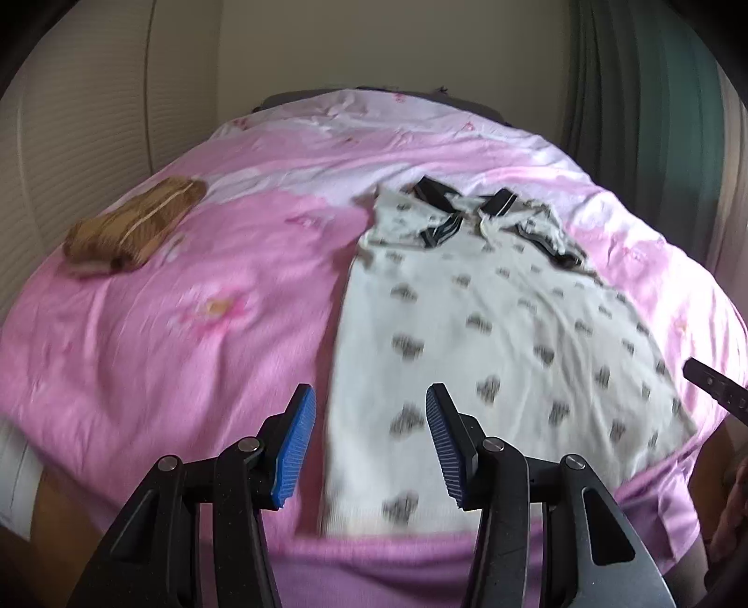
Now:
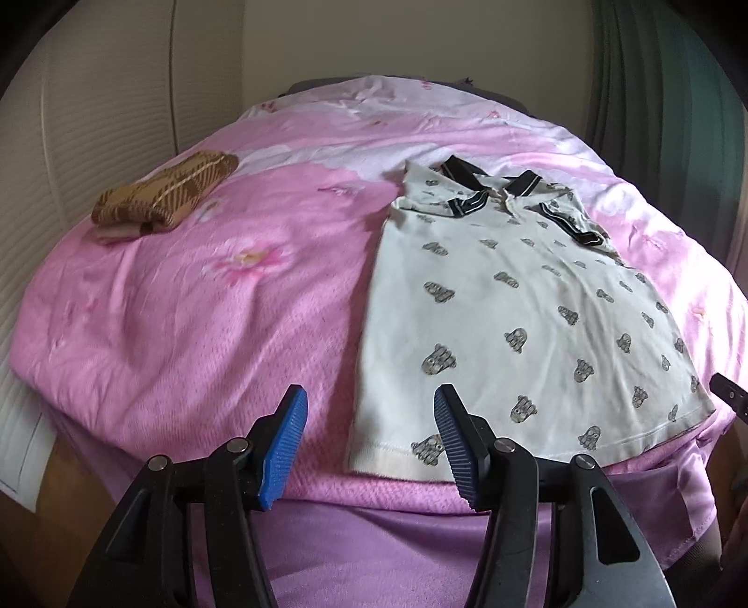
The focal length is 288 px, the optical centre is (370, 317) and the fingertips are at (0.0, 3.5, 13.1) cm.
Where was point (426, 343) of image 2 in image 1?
[393, 405]
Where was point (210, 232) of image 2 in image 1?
[175, 278]
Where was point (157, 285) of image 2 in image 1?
[126, 336]
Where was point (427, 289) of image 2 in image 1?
[395, 343]
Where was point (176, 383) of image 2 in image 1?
[153, 443]
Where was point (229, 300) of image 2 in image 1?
[196, 358]
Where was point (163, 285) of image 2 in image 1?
[132, 338]
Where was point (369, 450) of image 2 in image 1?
[340, 514]
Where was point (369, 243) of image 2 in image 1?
[335, 289]
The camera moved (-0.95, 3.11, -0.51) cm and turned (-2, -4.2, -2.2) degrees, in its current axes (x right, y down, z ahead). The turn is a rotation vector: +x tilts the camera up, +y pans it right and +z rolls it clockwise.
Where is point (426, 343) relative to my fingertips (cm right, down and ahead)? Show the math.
Same point in image 1: (393, 405)
Lens distortion: small
Corrected for the turn = (393, 405) rotated by (2, 4.2, 2.2) degrees = (411, 396)
Parallax in y = 396 − 343 = 53 px
Pixels from centre = 396 − 317 = 79 px
Depth = (focal length × move down − pixels from centre × move ahead) ÷ parallax = (288 × 3.11 − 79 × (-0.51)) ÷ 53 = (895.68 − (-40.29)) ÷ 53 = 935.97 ÷ 53 = 17.7 cm
Right of the camera = (x − centre x) × depth ÷ focal length = (426 − 370) × 17.7 ÷ 288 = 3.4 cm
Down from the camera = (y − centre y) × depth ÷ focal length = (343 − 317) × 17.7 ÷ 288 = 1.6 cm
Offset = (right, down, depth) − fingertips = (3.4, 1.6, 17.7) − (0.0, 3.5, 13.1) = (3.4, -1.9, 4.6) cm
Between the fingers? no
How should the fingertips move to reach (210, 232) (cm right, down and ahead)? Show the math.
Same point in image 1: (175, 278)
Lens distortion: too large to triangulate
Depth by eye ≈ 25.0 cm
Right of the camera ≈ -16.3 cm
Down from the camera ≈ -8.6 cm
Offset = (right, down, depth) − fingertips = (-16.3, -8.6, 25.0) − (0.0, 3.5, 13.1) = (-16.3, -12.1, 11.9) cm
Between the fingers? no
